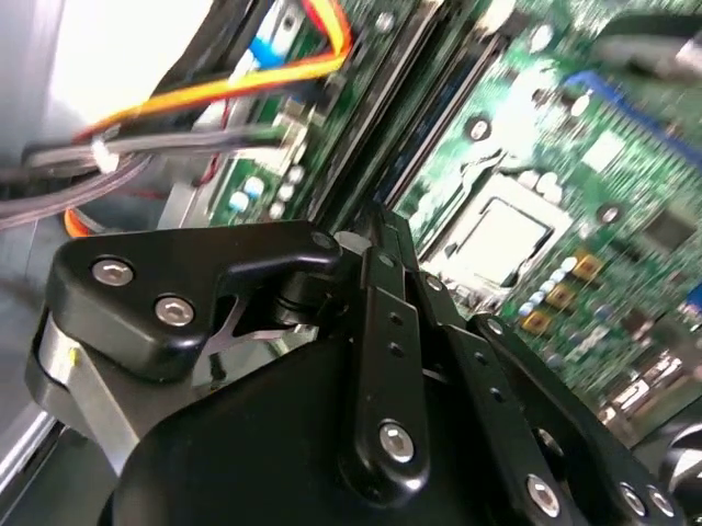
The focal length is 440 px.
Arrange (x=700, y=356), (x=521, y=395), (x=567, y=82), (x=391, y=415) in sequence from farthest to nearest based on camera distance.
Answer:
(x=700, y=356), (x=567, y=82), (x=521, y=395), (x=391, y=415)

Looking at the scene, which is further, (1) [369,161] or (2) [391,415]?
(1) [369,161]

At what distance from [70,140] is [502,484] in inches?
5.46

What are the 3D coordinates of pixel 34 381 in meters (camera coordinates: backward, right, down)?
(-0.082, -0.060, 0.023)

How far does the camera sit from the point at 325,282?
4.47 inches

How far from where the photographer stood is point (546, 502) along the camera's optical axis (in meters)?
0.065

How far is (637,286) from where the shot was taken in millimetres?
215

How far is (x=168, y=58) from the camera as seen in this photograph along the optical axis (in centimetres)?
18.1

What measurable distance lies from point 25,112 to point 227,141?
123 millimetres

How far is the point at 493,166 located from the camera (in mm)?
184

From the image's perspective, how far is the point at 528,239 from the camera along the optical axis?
0.648 ft

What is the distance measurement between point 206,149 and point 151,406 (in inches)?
3.52

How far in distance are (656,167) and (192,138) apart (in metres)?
0.188

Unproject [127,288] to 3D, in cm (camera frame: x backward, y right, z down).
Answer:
(-7.3, -3.8, 0.5)

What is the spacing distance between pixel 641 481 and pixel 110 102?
0.226 m

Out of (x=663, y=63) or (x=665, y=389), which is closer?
(x=663, y=63)

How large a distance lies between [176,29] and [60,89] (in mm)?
60

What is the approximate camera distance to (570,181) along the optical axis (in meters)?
0.189

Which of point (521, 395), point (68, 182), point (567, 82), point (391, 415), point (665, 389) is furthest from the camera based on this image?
point (665, 389)

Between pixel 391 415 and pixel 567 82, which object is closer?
pixel 391 415

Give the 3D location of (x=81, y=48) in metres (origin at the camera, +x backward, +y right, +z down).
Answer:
(-0.180, -0.113, -0.089)

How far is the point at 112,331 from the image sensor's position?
6.9cm

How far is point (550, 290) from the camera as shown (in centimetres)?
20.9
